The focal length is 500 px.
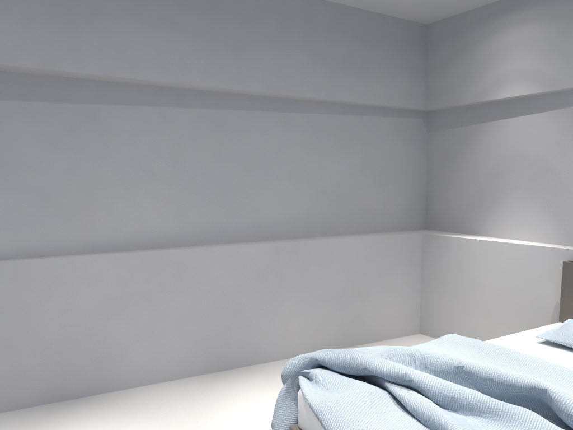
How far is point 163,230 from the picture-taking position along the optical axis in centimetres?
341

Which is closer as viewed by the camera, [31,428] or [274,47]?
[31,428]

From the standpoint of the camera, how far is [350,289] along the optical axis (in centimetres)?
404

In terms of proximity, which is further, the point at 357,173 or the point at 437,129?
the point at 437,129

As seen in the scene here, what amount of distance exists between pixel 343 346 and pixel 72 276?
7.05 ft

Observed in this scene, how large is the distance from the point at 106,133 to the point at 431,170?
113 inches

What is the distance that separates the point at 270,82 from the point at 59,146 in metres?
1.50

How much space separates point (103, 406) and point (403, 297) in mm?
2523

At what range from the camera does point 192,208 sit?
11.5 ft

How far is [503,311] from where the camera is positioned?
3783 mm

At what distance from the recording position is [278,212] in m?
3.86

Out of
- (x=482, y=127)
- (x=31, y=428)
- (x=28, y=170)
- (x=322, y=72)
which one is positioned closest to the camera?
(x=31, y=428)

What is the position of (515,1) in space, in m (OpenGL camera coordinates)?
(1.71, 1.60, -3.72)

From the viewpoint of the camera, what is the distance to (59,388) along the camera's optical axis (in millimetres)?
3067

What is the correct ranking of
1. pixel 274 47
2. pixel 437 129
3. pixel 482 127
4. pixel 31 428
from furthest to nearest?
pixel 437 129 > pixel 482 127 > pixel 274 47 > pixel 31 428

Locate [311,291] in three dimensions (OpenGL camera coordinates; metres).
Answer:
(0.20, -0.60, -3.87)

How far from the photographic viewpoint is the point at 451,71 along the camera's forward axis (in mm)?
4234

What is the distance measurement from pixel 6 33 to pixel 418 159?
337 centimetres

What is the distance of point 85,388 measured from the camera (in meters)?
3.14

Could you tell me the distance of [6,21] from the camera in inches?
107

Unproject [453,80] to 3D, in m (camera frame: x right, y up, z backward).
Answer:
(1.42, 1.14, -4.22)

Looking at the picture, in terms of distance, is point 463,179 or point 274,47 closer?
point 274,47

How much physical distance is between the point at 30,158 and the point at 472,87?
10.9ft
